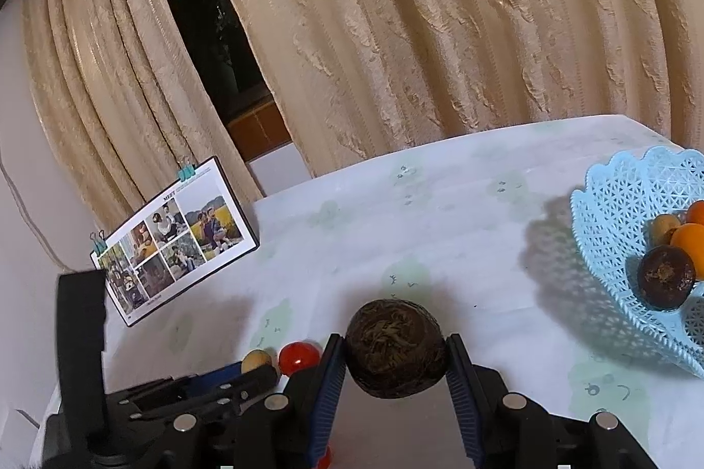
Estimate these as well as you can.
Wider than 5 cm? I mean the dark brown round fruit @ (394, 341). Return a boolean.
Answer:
False
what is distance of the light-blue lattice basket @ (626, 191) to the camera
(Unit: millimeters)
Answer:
192 mm
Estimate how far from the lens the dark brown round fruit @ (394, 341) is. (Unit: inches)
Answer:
4.3 in
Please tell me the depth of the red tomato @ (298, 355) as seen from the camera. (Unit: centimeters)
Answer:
20.1 cm
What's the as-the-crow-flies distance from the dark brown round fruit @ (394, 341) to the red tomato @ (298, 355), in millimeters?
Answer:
118 mm
